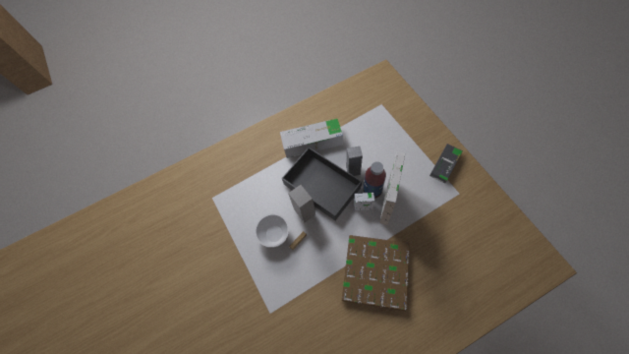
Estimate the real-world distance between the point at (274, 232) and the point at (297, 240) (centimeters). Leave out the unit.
6.8
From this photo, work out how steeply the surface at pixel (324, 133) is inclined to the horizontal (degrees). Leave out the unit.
1
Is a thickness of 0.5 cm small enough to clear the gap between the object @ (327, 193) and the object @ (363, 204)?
Yes.
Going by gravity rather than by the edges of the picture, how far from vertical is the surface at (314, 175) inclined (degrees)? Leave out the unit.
90
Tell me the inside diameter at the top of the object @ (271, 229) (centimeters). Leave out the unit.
8.1
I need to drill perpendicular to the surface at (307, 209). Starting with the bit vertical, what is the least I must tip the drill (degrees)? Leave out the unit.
90
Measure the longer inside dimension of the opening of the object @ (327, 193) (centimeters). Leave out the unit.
17.7
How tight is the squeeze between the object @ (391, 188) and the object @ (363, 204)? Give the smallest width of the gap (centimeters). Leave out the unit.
2.5
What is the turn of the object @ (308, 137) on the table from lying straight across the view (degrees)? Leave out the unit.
13
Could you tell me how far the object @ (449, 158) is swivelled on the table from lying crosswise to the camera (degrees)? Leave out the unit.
57
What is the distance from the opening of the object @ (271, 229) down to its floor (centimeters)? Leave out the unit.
3.7
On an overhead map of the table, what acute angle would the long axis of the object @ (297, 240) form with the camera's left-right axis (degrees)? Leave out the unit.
48
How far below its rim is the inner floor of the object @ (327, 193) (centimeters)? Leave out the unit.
4.0
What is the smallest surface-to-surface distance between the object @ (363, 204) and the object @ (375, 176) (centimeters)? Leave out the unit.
1.0
